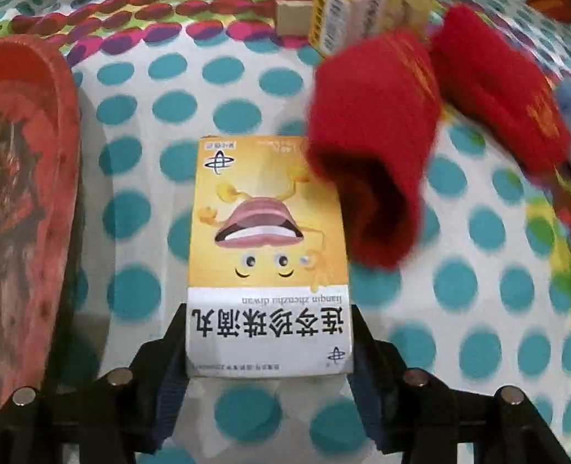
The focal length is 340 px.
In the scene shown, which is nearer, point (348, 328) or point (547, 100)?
point (348, 328)

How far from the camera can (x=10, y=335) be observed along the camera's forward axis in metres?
0.111

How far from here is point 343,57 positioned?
115 millimetres

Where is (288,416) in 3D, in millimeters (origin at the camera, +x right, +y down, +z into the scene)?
(2, 68, 113)

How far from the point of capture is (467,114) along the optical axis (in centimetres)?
17.5

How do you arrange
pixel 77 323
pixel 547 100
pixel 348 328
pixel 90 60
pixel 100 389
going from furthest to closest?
pixel 90 60 > pixel 547 100 > pixel 77 323 > pixel 348 328 > pixel 100 389

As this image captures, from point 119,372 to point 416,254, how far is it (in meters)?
0.122

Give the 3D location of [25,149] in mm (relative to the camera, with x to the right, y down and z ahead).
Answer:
(-150, -47, 149)

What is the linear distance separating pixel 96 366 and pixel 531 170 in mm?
243

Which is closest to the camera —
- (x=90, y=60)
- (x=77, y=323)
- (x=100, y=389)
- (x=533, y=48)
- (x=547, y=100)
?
(x=100, y=389)

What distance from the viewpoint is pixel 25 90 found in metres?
0.164

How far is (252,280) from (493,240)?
12.1 cm

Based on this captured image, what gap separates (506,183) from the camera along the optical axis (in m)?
0.158

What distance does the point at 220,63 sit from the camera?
17.8 cm

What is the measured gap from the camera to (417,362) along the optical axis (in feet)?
0.401

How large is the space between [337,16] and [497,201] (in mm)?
129

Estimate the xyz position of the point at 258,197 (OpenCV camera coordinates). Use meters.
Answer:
(-0.009, -0.011, 0.109)

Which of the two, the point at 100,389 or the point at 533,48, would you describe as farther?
the point at 533,48

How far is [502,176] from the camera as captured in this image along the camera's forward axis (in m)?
0.160

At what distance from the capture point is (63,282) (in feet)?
0.294

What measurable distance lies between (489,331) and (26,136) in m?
0.268

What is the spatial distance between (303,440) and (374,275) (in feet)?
0.234

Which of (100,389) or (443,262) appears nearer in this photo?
(100,389)
